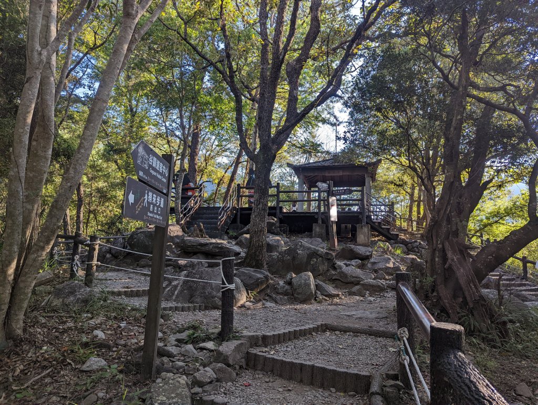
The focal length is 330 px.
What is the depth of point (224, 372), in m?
3.295
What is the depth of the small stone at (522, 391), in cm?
339.1
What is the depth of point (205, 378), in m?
3.090
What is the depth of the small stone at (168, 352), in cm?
343.8
